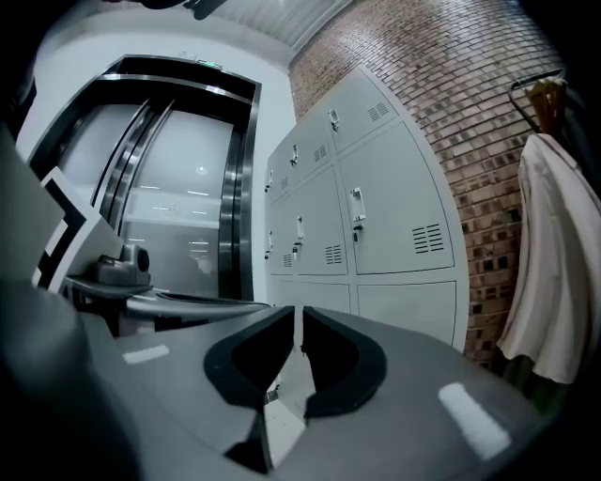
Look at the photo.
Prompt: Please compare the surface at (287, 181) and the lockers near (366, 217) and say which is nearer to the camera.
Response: lockers near (366, 217)

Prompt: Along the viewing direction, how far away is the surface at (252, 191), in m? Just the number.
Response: 0.935

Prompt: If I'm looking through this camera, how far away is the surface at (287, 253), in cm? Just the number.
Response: 70.7

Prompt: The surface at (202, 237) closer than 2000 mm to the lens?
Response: yes

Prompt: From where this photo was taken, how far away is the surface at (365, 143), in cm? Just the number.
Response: 39.7

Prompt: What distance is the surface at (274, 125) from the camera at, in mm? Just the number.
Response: 1235

